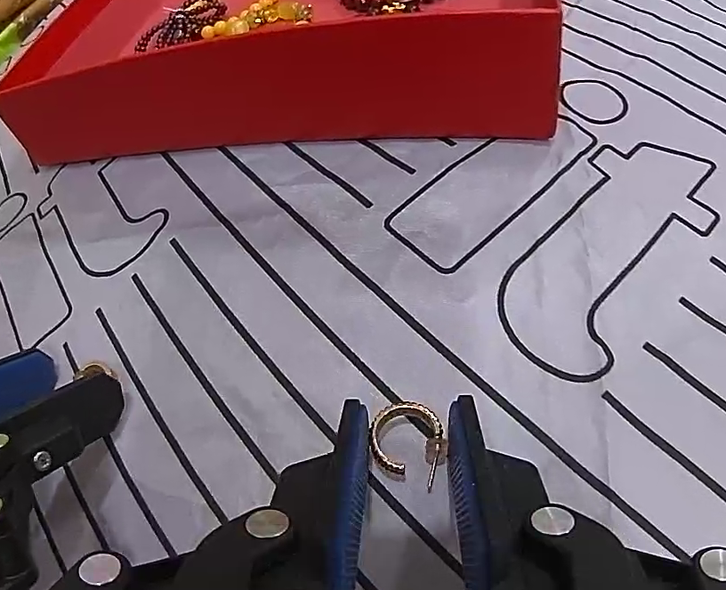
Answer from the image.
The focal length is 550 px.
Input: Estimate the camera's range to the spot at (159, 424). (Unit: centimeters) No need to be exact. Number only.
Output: 15
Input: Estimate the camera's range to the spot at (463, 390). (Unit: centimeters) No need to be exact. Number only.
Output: 14
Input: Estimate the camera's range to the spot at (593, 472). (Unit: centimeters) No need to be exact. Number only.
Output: 12
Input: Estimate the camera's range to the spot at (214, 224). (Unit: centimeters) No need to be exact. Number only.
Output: 19
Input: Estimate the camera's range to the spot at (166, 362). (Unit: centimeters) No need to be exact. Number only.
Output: 16
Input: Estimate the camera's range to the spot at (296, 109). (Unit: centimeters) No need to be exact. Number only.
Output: 18
